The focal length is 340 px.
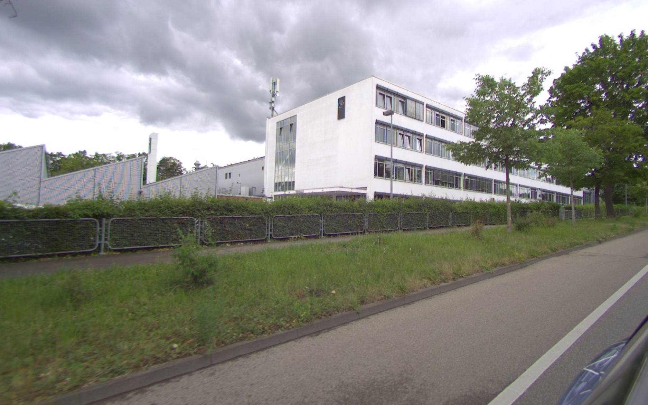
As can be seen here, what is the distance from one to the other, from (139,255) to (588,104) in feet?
114

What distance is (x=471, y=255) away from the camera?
26.3ft

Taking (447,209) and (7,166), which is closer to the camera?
(447,209)

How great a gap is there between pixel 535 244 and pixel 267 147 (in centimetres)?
4592

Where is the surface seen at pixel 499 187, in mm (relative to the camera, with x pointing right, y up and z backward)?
(27178, 2218, -53506)

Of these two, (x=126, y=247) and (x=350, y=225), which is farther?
(x=350, y=225)

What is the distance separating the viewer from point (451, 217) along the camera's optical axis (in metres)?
20.1

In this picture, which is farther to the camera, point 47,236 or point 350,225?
point 350,225

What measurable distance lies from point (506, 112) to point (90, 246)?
44.2 feet

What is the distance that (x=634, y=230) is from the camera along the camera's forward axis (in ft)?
59.8

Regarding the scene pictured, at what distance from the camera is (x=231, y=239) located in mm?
11004

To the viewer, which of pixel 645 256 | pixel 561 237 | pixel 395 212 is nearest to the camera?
pixel 645 256

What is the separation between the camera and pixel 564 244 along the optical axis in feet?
36.2

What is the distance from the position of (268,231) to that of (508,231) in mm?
8548

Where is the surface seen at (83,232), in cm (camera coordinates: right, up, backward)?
(-598, -70, -846)

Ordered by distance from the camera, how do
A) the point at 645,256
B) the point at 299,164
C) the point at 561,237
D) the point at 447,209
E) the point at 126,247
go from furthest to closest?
1. the point at 299,164
2. the point at 447,209
3. the point at 561,237
4. the point at 645,256
5. the point at 126,247

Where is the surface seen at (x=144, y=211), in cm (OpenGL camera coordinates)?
(-499, -23, -948)

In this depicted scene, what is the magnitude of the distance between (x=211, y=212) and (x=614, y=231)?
17.5m

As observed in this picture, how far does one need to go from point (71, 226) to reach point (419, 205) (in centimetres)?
1490

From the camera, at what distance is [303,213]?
12.9 meters

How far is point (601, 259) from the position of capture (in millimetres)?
9103

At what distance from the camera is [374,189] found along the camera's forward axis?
35732mm

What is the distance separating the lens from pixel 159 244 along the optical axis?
9.56m
